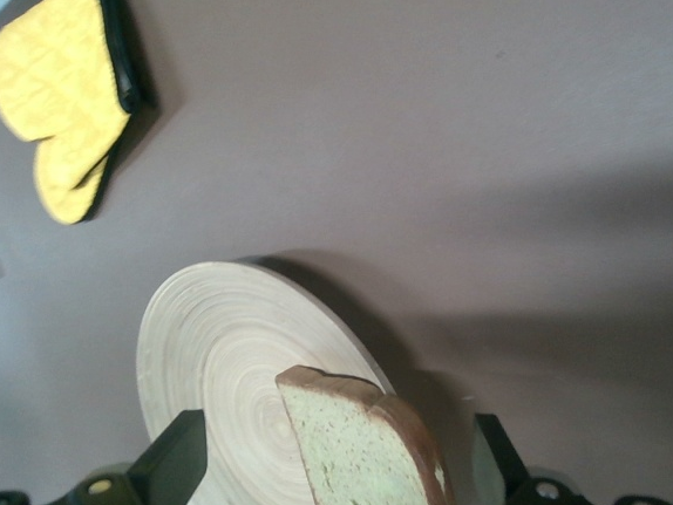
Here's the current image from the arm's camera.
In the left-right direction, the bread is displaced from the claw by 0.009 m to the right.
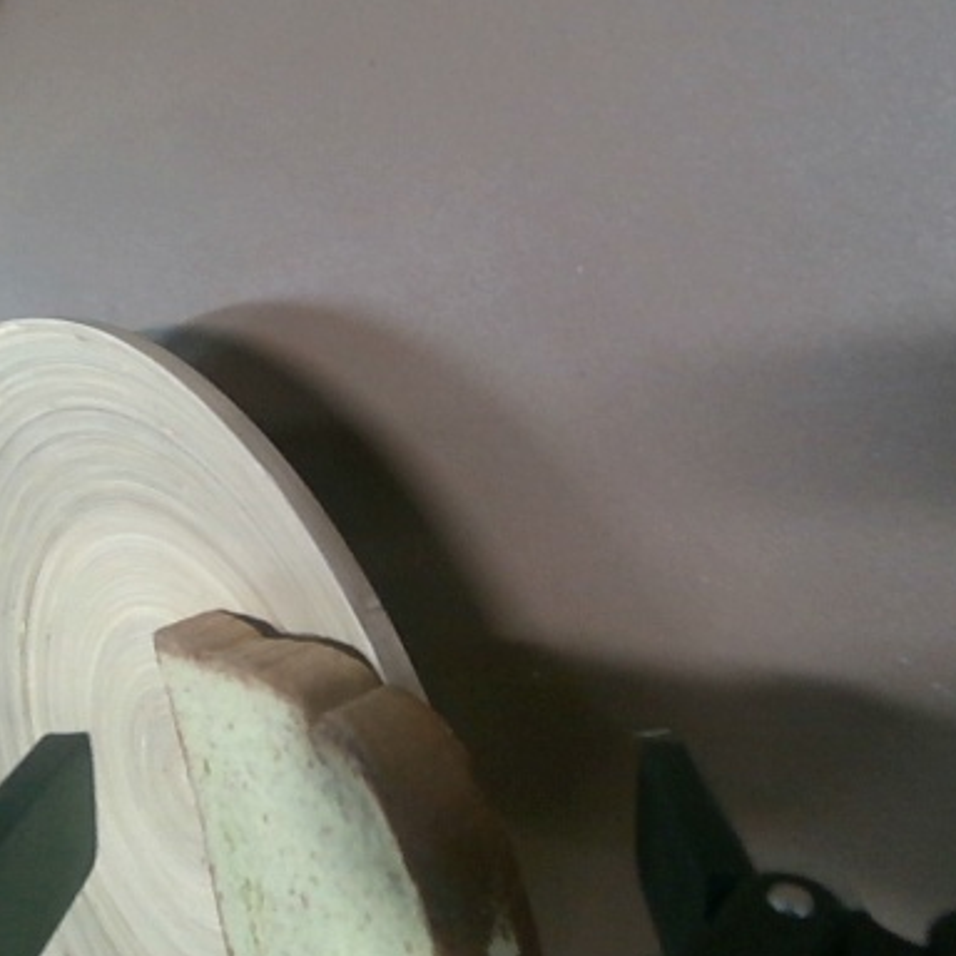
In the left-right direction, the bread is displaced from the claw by 0.003 m to the left.
